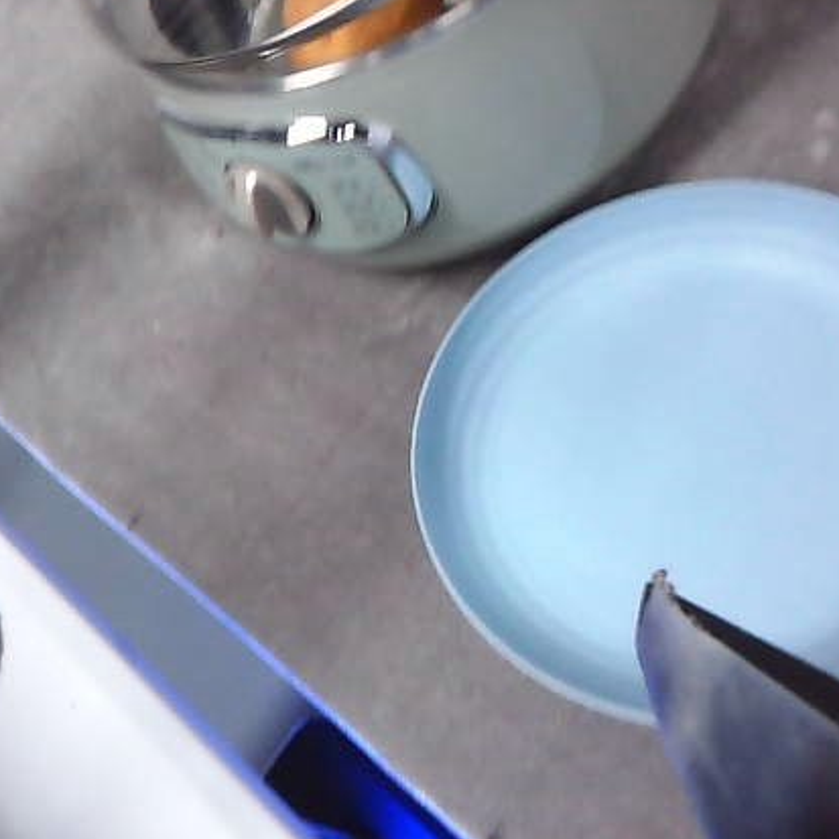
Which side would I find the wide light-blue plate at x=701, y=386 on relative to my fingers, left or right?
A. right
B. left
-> A. right
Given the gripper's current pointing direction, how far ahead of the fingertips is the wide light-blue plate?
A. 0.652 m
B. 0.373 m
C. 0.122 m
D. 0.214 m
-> D. 0.214 m
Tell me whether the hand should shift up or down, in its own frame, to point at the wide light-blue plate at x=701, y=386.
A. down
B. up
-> A. down
